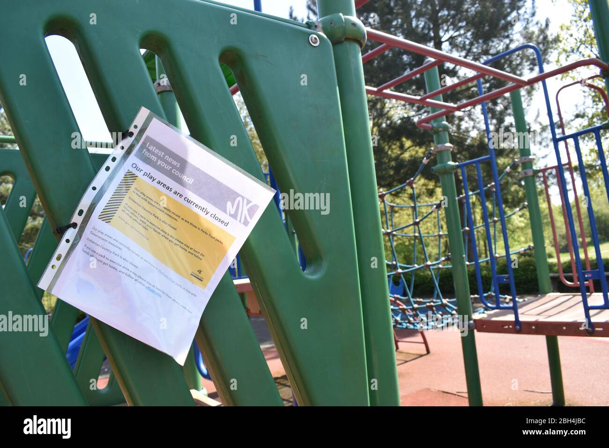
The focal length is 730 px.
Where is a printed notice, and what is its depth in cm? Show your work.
Pixel: (155, 236)
Endpoints: (106, 322), (206, 148)
Span in pixels = sqrt((206 - 106)**2 + (322 - 148)**2) = 201 px
True span ~ 28.5 cm
Depth = focal length * true span / span in pixels = 730 * 28.5 / 201 = 103.5 cm
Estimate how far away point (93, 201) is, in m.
1.02
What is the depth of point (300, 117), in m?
1.13
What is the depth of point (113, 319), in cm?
101.2
